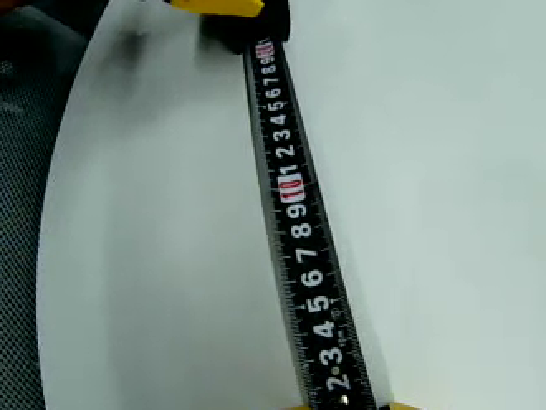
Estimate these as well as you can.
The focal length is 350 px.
* **point 541,190 observed depth:** 12.9cm.
* **spatial distance point 192,349 to point 184,382:** 1.5cm.
* **lens-to-point 184,382 distance:** 13.4cm.
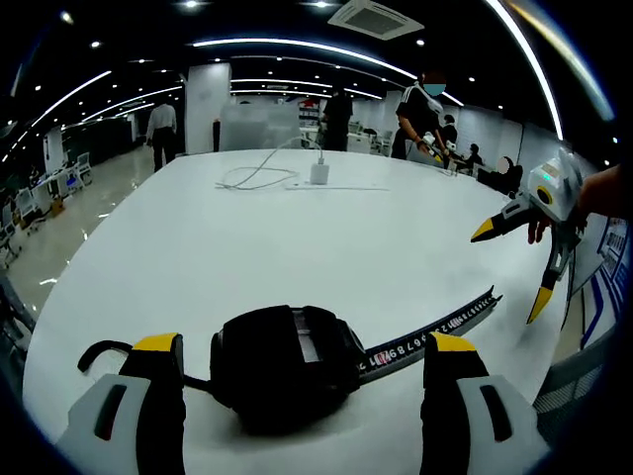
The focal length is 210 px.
* **point 376,296 observed depth:** 22.0cm.
* **spatial distance point 163,169 to point 377,357:** 86.4cm.
* **lens-to-point 377,357 distance:** 14.6cm.
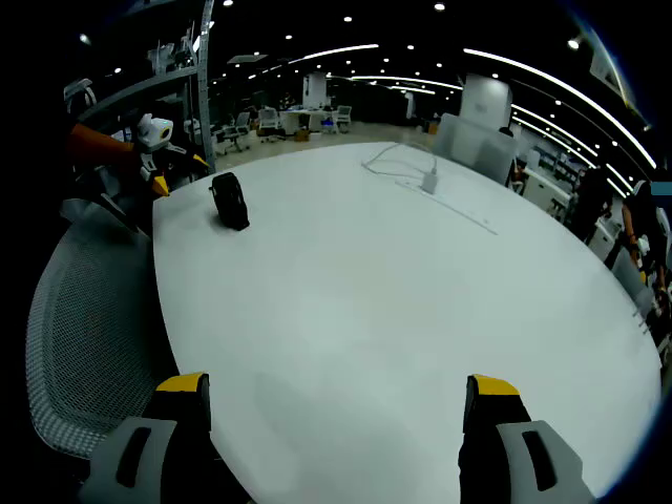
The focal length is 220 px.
* **point 437,170 observed depth:** 72.4cm.
* **spatial distance point 410,402 to point 237,374:** 16.3cm.
* **lens-to-point 245,352 distance:** 19.7cm.
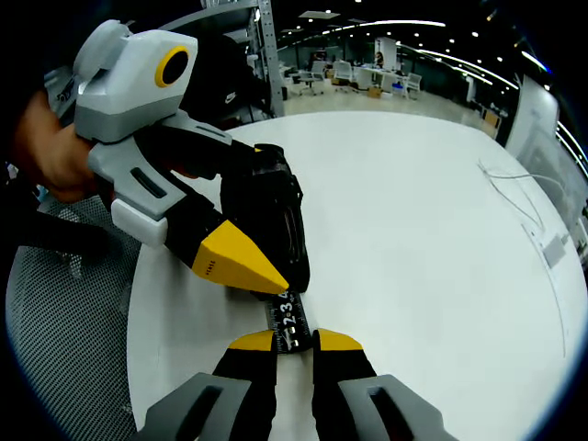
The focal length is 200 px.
* **point 152,333 observed depth:** 12.2cm.
* **spatial distance point 378,285 to point 355,235:** 5.2cm.
* **lens-to-point 355,235 distance:** 17.4cm.
